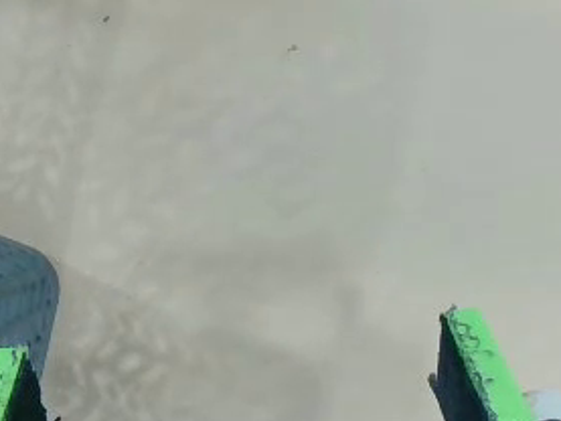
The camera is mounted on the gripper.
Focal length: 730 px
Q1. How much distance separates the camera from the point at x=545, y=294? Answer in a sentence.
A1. In camera coordinates, the point at x=545, y=294 has a depth of 309 mm.

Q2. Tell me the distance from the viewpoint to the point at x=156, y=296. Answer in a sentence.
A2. The camera is separated from the point at x=156, y=296 by 316 mm.

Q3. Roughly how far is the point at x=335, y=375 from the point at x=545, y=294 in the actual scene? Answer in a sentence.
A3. The distance separating the point at x=335, y=375 and the point at x=545, y=294 is roughly 99 mm.

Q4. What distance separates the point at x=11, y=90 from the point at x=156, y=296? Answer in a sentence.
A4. The distance separating the point at x=11, y=90 and the point at x=156, y=296 is roughly 113 mm.

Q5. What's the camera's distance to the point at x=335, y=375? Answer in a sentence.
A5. The point at x=335, y=375 has a depth from the camera of 315 mm.

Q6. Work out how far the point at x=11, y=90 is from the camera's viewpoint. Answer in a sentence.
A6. The camera's distance to the point at x=11, y=90 comes out to 311 mm.

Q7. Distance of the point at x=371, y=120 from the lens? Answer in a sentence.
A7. The estimated depth of the point at x=371, y=120 from the camera is 306 mm.

